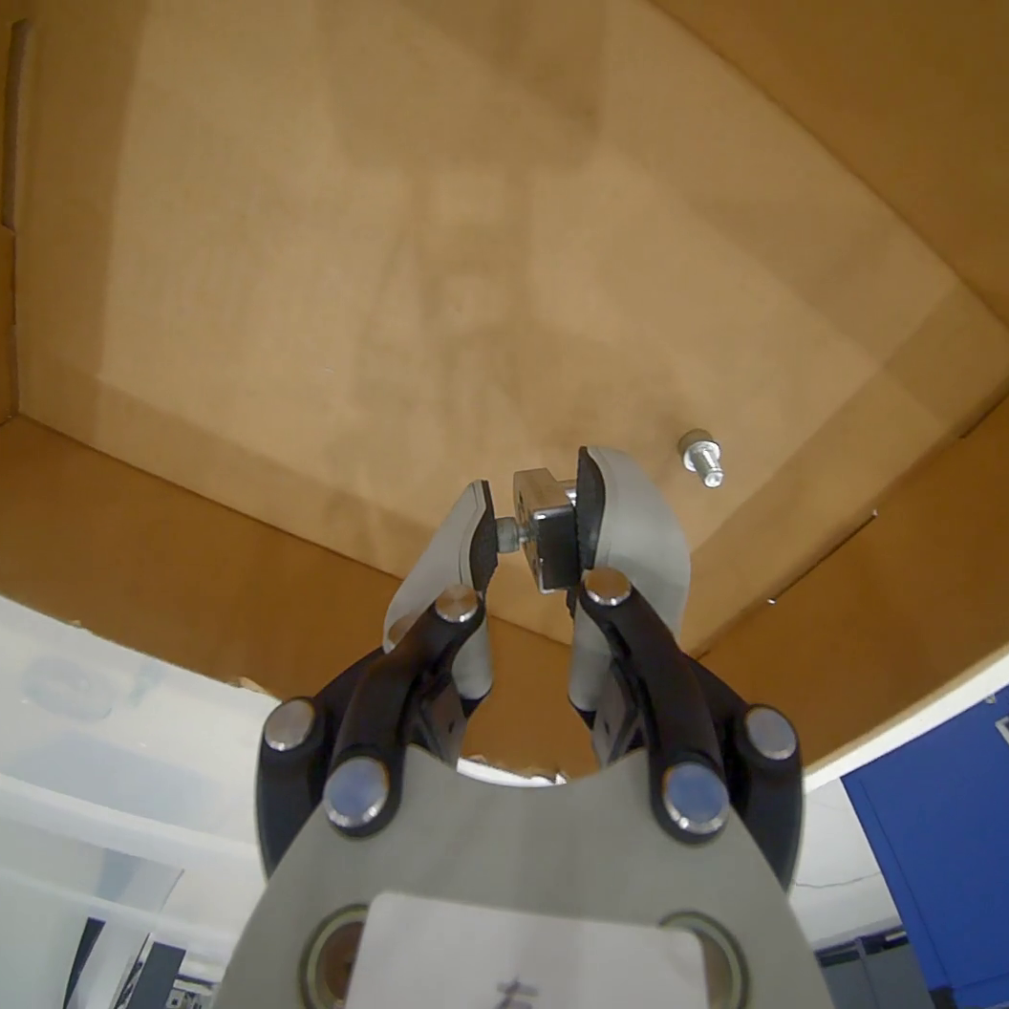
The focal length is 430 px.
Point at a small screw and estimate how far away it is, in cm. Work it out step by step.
Pixel: (698, 450)
Endpoints: (682, 436), (724, 478)
Apparent span = sqrt((724 - 682)**2 + (478 - 436)**2) = 59 px
Physical span ~ 2.2 cm
Distance from the camera = focal length * physical span / apparent span = 430 * 2.2 / 59 = 16.0 cm
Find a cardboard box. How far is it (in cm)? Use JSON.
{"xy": [240, 282], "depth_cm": 13.1}
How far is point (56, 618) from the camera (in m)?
0.127
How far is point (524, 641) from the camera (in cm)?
19.8
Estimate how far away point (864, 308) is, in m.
0.137
